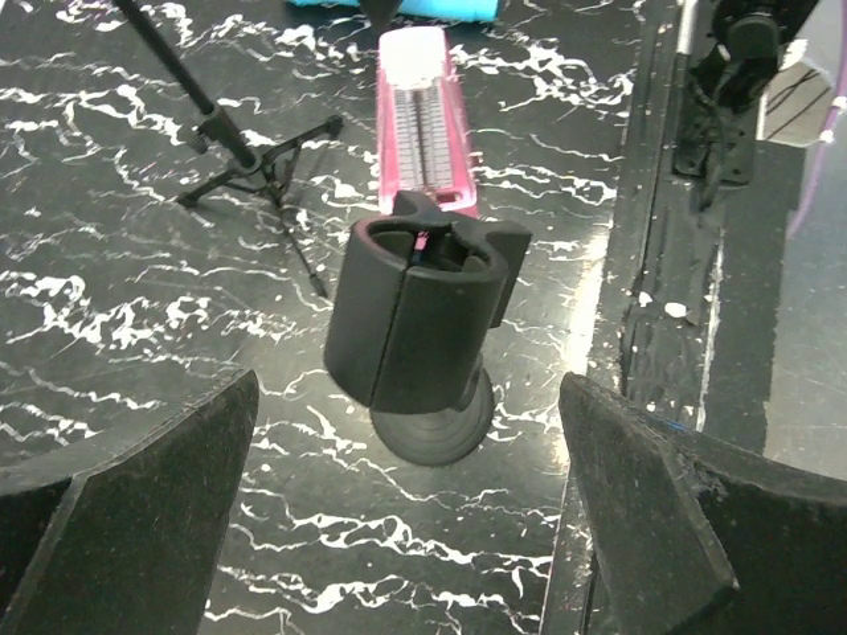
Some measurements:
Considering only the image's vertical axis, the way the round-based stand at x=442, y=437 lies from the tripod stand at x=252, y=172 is down.
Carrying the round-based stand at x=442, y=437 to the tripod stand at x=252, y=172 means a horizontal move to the left in the frame.
